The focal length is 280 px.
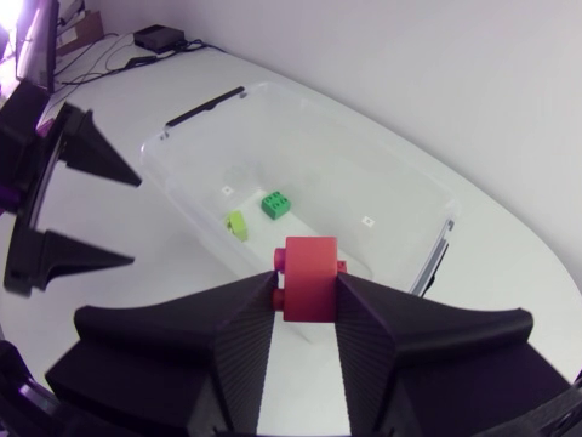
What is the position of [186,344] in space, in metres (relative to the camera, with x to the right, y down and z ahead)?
(-0.017, 0.020, 0.039)

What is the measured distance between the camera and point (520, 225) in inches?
18.11

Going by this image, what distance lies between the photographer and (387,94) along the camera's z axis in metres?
0.54

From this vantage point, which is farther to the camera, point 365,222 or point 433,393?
point 365,222

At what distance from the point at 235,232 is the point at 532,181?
0.59m

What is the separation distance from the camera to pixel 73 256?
13.9cm

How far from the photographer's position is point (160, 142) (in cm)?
25.5

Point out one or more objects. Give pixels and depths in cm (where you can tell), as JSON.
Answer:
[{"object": "lime brick", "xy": [238, 223], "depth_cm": 36.8}, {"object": "clear container", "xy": [417, 182]}, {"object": "red brick", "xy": [309, 278], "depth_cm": 10.1}, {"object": "green brick", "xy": [277, 203], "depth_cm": 40.6}]

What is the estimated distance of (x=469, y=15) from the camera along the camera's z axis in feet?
1.00

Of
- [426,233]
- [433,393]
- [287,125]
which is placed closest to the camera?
[433,393]

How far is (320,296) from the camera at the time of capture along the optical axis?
0.10 metres

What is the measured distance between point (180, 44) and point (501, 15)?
94.6 cm

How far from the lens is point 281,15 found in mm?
558

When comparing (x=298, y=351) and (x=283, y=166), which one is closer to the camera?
(x=298, y=351)

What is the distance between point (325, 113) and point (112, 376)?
30.4 centimetres

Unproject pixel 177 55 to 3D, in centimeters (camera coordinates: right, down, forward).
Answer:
(-38.9, -53.6, 74.9)

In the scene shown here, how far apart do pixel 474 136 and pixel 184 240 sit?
576 millimetres

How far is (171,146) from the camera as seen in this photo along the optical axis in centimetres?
26.9
